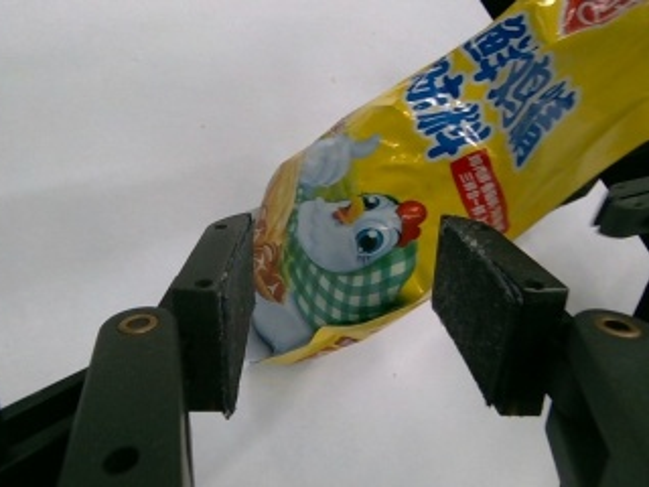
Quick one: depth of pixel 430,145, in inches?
5.9 in
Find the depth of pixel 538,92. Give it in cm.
13.5 cm
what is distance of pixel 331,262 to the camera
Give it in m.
0.158 m
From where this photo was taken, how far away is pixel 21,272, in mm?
157 mm
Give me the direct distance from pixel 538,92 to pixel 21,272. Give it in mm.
187 mm
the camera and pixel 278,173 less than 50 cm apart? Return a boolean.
true
